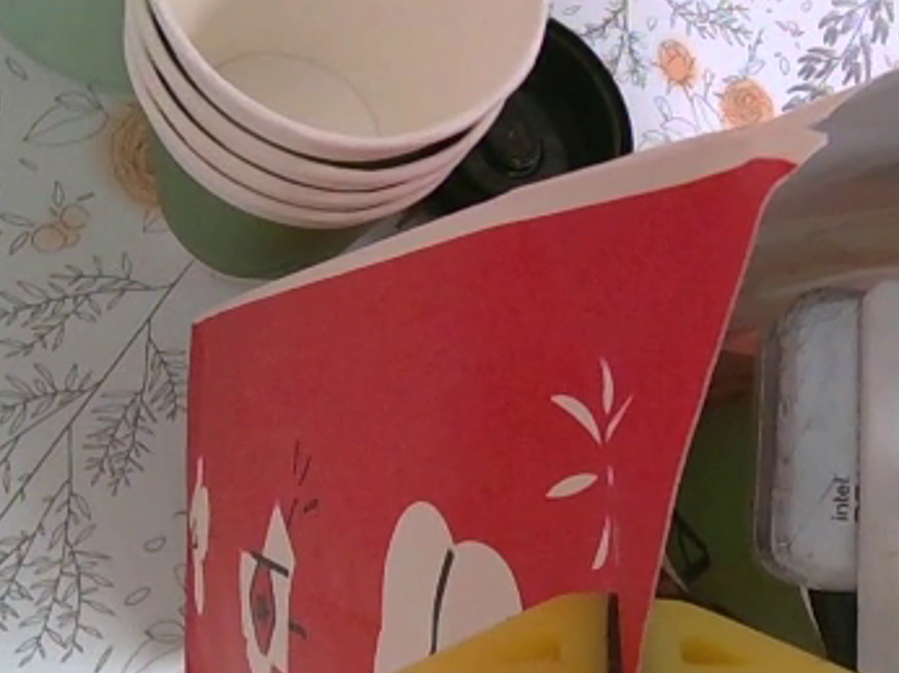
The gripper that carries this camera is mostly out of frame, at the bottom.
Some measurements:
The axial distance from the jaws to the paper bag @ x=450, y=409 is 4 cm.
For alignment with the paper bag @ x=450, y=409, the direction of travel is left.
